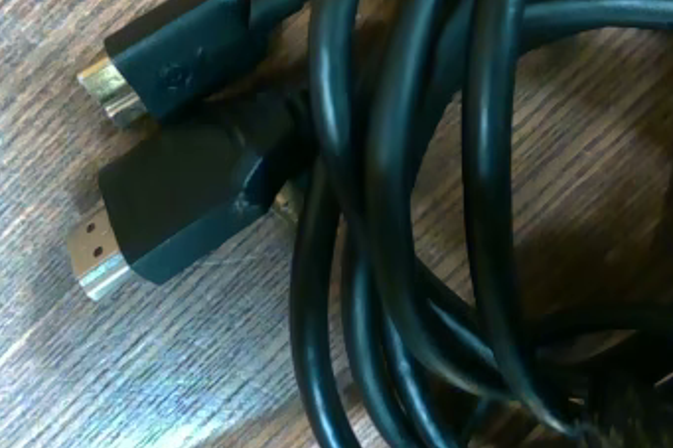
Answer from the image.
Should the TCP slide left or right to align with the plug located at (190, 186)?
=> Left
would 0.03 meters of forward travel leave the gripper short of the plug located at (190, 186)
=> No
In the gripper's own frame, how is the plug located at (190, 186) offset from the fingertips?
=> Left: 0.014 meters, up: 0.027 meters, forward: 0.014 meters
